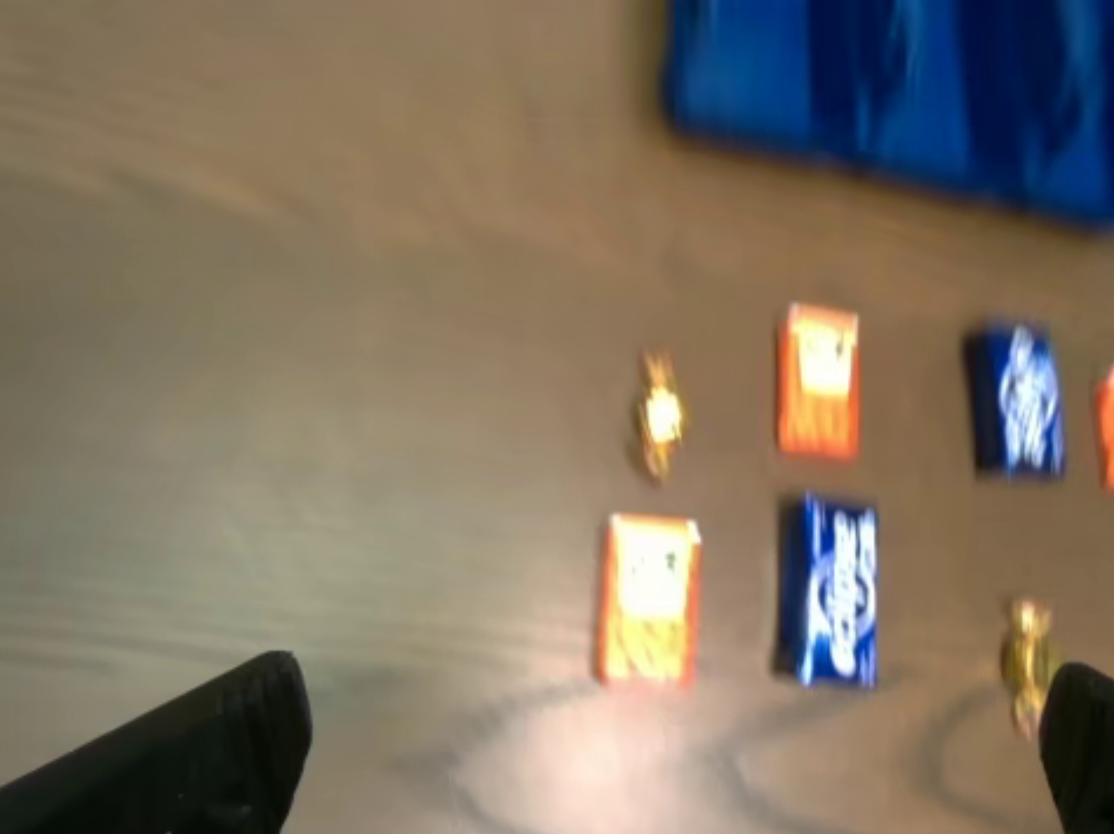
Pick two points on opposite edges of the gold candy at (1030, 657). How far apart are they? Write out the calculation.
Actual size ≈ 6.4 cm
Opposite edges: (1030, 602), (1030, 738)
Apparent size = 738 − 602 = 136 px
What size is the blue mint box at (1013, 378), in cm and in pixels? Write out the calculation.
Actual size ≈ 7.9 cm
Opposite edges: (1008, 325), (1022, 474)
Apparent size = √((1022 − 1008)² + (474 − 325)²) = 150 px
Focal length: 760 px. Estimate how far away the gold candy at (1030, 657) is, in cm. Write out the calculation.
Depth = focal length × actual size ÷ apparent size = 760 × 6.4 ÷ 136 = 35.8 cm
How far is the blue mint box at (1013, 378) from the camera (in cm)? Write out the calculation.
Depth = focal length × actual size ÷ apparent size = 760 × 7.9 ÷ 150 = 40.0 cm
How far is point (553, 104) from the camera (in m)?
0.372
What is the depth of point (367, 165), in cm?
33.4
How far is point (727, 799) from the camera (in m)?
0.310
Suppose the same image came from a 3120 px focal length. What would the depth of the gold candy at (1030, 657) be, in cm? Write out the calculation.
Depth = focal length × actual size ÷ apparent size = 3120 × 6.4 ÷ 136 = 146.8 cm
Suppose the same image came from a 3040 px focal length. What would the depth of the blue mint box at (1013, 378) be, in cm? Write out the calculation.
Depth = focal length × actual size ÷ apparent size = 3040 × 7.9 ÷ 150 = 160.1 cm
